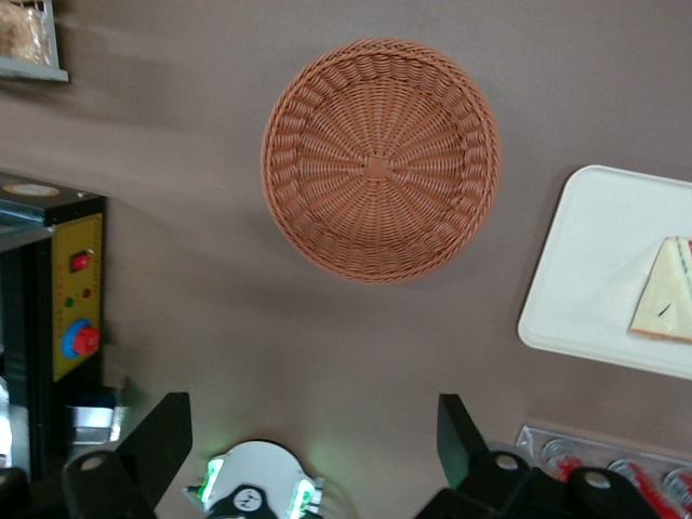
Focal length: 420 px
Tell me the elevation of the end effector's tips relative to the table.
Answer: approx. 17.5 inches
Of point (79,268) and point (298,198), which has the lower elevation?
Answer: point (298,198)
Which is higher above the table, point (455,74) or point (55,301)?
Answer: point (55,301)
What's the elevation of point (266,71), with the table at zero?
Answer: approx. 0.0 inches
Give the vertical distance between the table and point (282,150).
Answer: approx. 1.5 inches
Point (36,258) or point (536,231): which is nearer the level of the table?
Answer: point (536,231)
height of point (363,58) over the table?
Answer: approx. 1.9 inches
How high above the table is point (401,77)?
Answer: approx. 0.9 inches
